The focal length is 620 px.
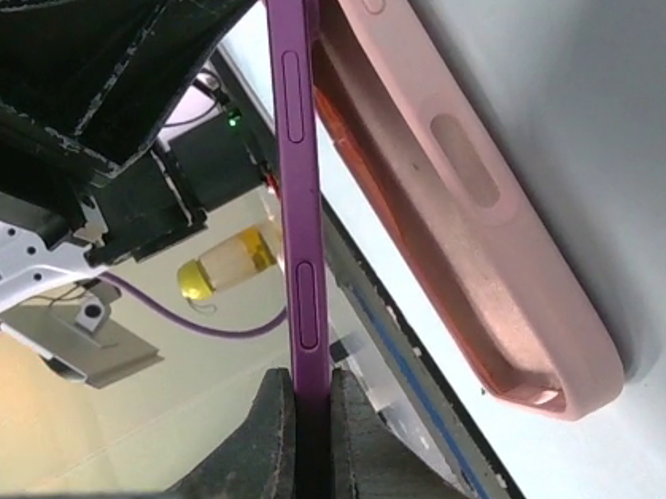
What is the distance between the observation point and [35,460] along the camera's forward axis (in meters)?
1.452

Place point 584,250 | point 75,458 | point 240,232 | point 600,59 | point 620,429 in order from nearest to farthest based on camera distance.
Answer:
point 600,59 → point 584,250 → point 620,429 → point 240,232 → point 75,458

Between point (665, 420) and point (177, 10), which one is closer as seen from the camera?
point (665, 420)

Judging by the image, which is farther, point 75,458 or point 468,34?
point 75,458

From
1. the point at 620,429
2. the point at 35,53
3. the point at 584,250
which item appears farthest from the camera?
the point at 35,53

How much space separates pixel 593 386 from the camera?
11.2cm

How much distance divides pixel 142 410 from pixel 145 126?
1448mm

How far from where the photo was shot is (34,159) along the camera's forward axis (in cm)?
18.0

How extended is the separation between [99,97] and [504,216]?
126 millimetres

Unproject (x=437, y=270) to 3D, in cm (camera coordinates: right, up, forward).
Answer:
(3.1, -0.7, 18.3)

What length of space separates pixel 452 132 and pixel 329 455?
6.4cm

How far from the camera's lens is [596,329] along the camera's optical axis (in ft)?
0.365

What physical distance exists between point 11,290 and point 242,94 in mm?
215

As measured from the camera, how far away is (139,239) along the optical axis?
0.442 m

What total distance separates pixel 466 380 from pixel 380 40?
171mm

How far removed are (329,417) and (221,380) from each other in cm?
151.7

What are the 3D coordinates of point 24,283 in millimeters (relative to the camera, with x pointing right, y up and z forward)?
(-212, -24, 421)

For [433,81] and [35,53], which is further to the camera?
[35,53]

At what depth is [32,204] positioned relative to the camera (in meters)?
0.174

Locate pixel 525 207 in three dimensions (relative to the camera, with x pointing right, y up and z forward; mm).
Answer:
(35, 8, 115)

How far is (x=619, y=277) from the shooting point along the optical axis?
102 millimetres

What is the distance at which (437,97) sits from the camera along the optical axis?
11.9 cm

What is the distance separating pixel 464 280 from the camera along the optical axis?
0.177 metres
